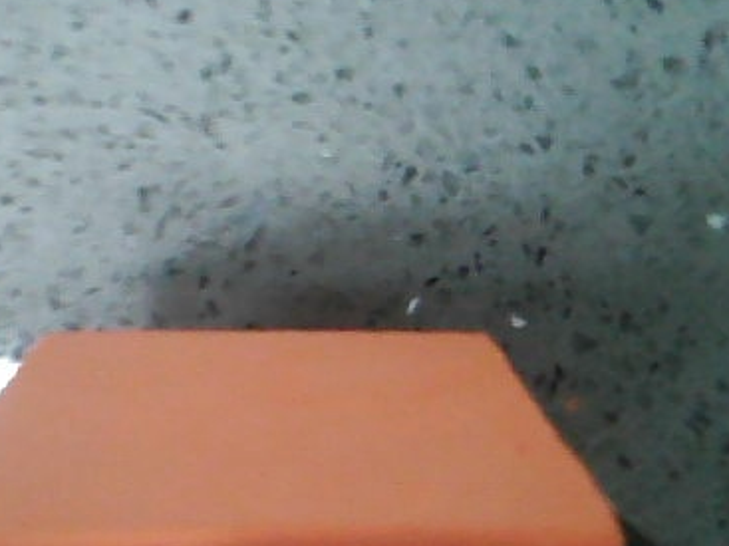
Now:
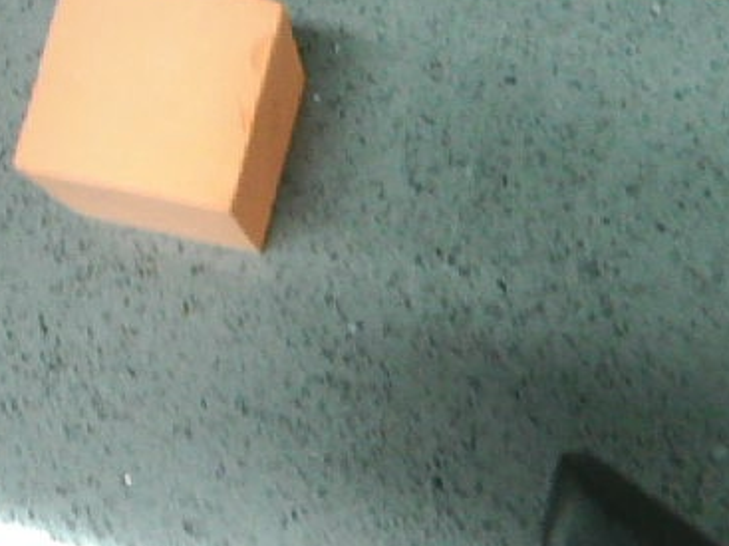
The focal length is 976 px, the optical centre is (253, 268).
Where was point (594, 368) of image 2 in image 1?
out of view
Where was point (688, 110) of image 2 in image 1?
out of view
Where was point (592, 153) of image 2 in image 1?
out of view
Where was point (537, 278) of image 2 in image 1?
out of view
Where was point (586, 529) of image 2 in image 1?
on the gripper
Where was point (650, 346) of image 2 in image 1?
out of view
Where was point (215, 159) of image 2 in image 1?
out of view
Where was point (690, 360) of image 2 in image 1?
out of view
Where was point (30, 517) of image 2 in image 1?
out of view
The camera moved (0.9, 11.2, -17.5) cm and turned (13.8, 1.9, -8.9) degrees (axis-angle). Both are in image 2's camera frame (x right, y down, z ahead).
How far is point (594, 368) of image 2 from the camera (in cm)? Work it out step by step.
Match in image 1: out of view, so can't triangulate
Depth by eye ≈ 29.2 cm
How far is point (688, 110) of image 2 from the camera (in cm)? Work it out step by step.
Match in image 1: out of view, so can't triangulate
Depth by eye ≈ 30.2 cm
